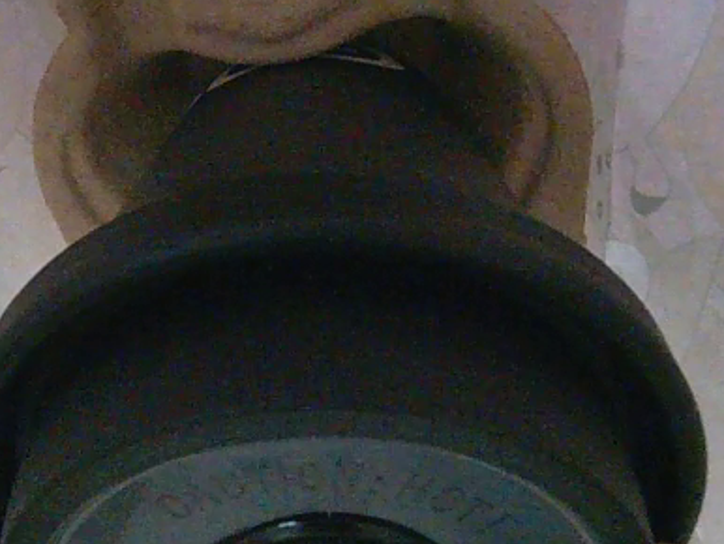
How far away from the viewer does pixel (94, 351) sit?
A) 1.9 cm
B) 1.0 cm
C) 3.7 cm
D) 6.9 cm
D
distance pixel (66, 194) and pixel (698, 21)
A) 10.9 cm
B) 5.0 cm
A
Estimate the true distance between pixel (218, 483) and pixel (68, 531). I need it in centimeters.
1.6 cm
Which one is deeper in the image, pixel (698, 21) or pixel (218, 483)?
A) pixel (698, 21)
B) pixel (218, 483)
A
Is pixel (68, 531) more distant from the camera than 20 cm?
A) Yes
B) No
B
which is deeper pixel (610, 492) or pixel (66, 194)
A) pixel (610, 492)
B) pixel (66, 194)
B
